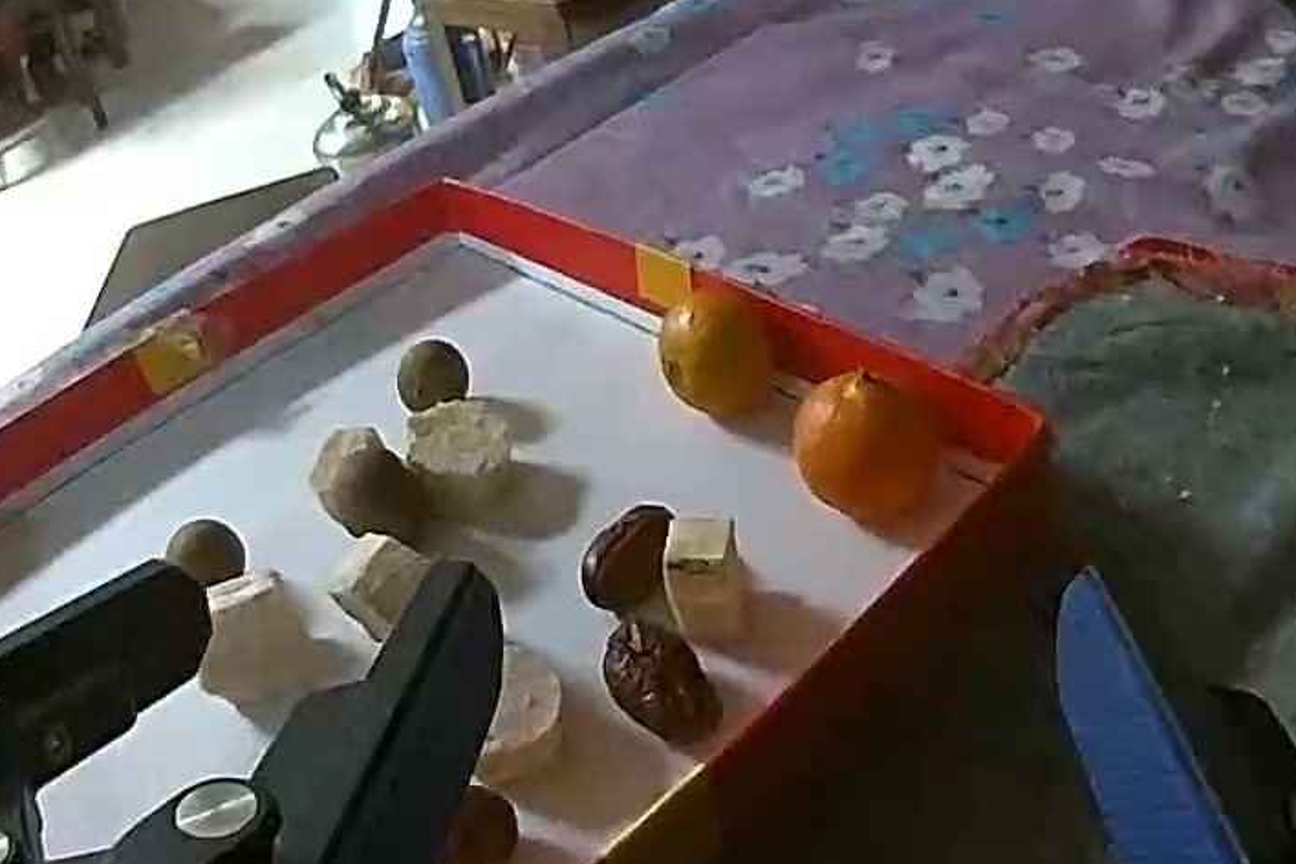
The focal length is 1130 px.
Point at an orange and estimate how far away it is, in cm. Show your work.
Location: (868, 449)
Edges: (799, 415), (931, 481)
Span in pixels = sqrt((931 - 799)^2 + (481 - 415)^2) = 148 px
Physical span: about 3.4 cm
Depth = focal length * physical span / span in pixels = 1130 * 3.4 / 148 = 26.0 cm
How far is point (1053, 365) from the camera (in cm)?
30.2
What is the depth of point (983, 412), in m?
0.260
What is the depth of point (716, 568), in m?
0.228
